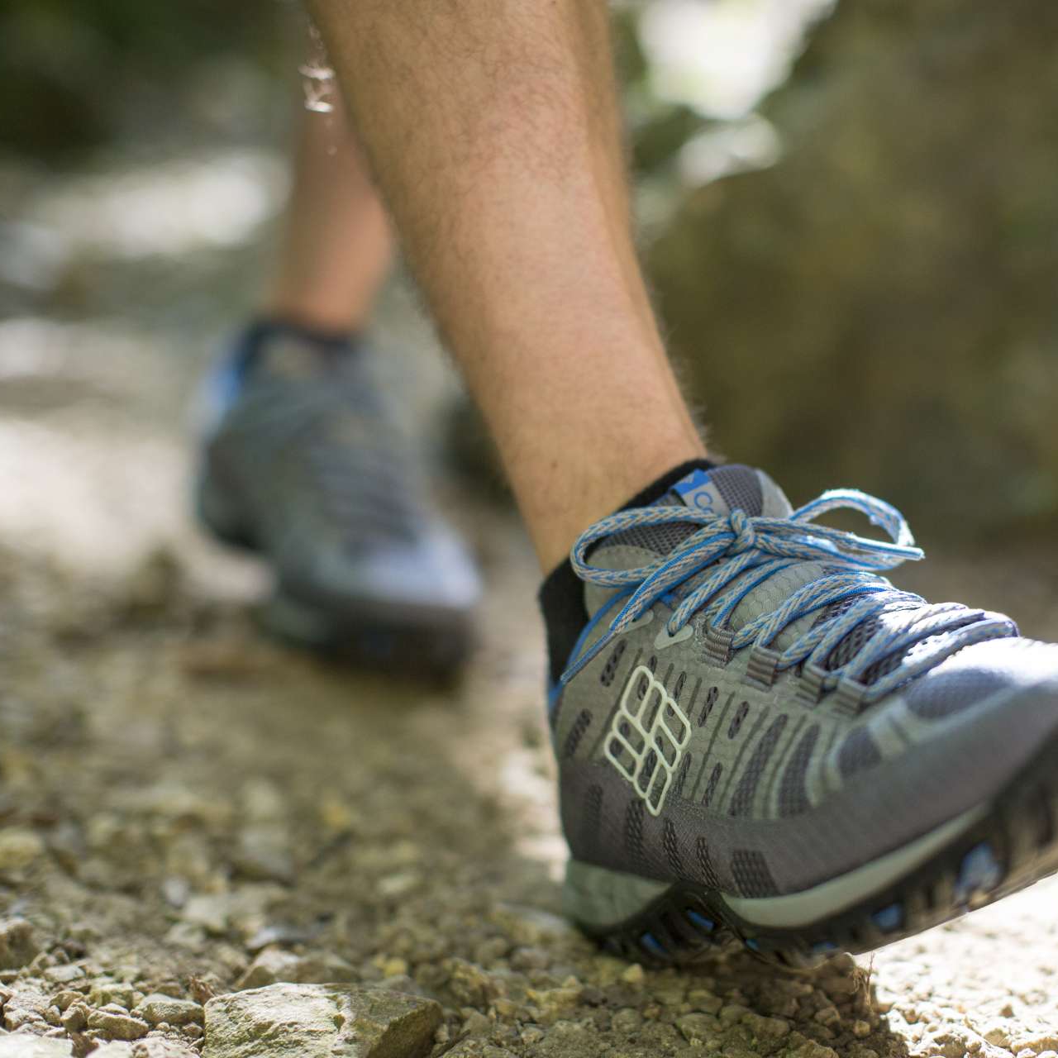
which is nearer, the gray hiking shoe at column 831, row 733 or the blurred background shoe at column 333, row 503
That would be the gray hiking shoe.
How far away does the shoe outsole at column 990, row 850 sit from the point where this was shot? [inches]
The depth is 19 inches.
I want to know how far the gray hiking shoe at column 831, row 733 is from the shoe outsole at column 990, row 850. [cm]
approx 7 centimeters
